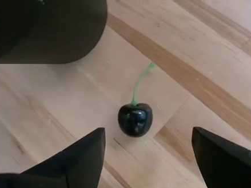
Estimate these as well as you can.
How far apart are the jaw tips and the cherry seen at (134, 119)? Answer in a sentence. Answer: The straight-line distance between the gripper tips and the cherry seen at (134, 119) is 2.1 cm.
